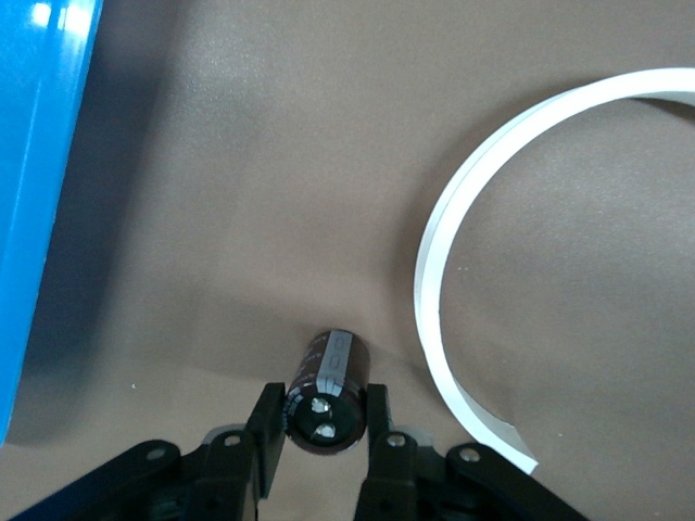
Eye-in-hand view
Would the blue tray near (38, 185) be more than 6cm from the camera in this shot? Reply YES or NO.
YES
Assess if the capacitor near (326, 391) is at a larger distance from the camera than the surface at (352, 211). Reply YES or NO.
NO
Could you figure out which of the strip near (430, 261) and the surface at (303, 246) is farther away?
The surface at (303, 246)
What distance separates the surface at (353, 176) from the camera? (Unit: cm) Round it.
17cm
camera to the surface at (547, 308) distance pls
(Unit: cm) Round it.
18cm
